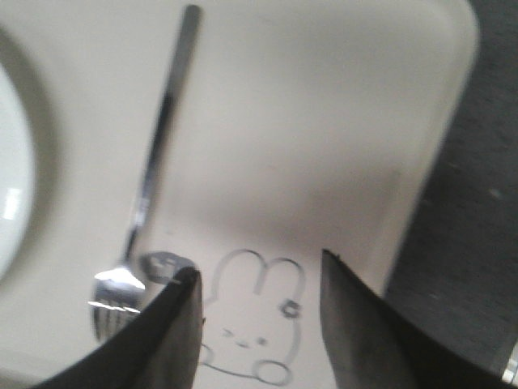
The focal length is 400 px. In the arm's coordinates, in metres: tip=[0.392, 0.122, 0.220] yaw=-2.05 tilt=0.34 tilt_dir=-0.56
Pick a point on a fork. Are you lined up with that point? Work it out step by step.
Fork: pixel (119, 293)
Going straight down, the gripper lands at: (259, 241)
Gap right in the image: about -0.074 m
Gap up in the image: about -0.025 m
Image right, in the arm's axes = (cos(yaw), sin(yaw)) = (cos(-2.05), sin(-2.05)) = (-0.461, -0.887)
Image up, in the arm's axes = (-sin(yaw), cos(yaw)) = (0.887, -0.461)
Move = gap right * image right + gap up * image up = -0.074 * (-0.461, -0.887) + (-0.025) * (0.887, -0.461) = (0.012, 0.077) m
New position = tip + move = (0.392, 0.122) + (0.012, 0.077) = (0.404, 0.199) m
Distance to move = sqrt(0.012^2 + 0.077^2) = 0.078 m
Lined up (within 0.02 m)? 0.078 >= 0.02, so no
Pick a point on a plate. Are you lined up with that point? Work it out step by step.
Plate: pixel (17, 157)
Going straight down, the gripper lands at: (259, 241)
Gap right in the image: about -0.116 m
Gap up in the image: about 0.047 m
Image right, in the arm's axes = (cos(yaw), sin(yaw)) = (cos(-2.05), sin(-2.05)) = (-0.461, -0.887)
Image up, in the arm's axes = (-sin(yaw), cos(yaw)) = (0.887, -0.461)
Move = gap right * image right + gap up * image up = -0.116 * (-0.461, -0.887) + 0.047 * (0.887, -0.461) = (0.095, 0.081) m
New position = tip + move = (0.392, 0.122) + (0.095, 0.081) = (0.487, 0.203) m
Distance to move = sqrt(0.095^2 + 0.081^2) = 0.125 m
Lined up (within 0.02 m)? 0.125 >= 0.02, so no
